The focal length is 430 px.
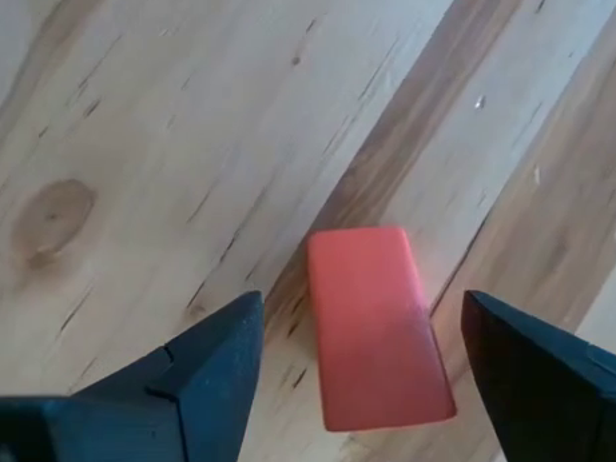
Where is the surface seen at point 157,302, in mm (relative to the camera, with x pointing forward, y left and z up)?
(129, 44, -21)

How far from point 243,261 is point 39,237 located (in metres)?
0.060

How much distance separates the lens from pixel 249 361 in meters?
0.091

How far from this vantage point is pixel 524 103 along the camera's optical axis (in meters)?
0.130

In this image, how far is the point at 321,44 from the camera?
0.129 meters

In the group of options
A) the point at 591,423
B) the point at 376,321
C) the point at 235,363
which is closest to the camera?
the point at 591,423

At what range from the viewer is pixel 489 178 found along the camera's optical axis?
0.130 meters

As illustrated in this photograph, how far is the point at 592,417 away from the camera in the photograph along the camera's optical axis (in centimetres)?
6.0

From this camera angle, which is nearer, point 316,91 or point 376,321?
point 376,321

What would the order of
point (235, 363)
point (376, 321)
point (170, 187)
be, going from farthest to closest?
point (170, 187) > point (376, 321) > point (235, 363)

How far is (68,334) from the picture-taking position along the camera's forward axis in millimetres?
129

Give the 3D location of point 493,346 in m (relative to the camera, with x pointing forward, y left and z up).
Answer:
(0.087, -0.038, -0.024)

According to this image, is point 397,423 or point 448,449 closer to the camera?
point 397,423

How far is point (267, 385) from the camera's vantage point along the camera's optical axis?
12.9cm

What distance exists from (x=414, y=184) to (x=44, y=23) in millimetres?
118

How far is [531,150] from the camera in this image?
130 millimetres

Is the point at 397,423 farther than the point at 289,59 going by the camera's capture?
No

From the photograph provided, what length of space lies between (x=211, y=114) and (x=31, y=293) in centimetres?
7.4

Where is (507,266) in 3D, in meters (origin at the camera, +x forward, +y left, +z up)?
(0.130, -0.061, -0.011)

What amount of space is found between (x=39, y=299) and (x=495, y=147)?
143 millimetres

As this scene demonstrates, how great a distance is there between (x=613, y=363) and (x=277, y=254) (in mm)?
87

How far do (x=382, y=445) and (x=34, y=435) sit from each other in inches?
4.50

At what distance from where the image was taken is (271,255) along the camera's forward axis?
0.129 m
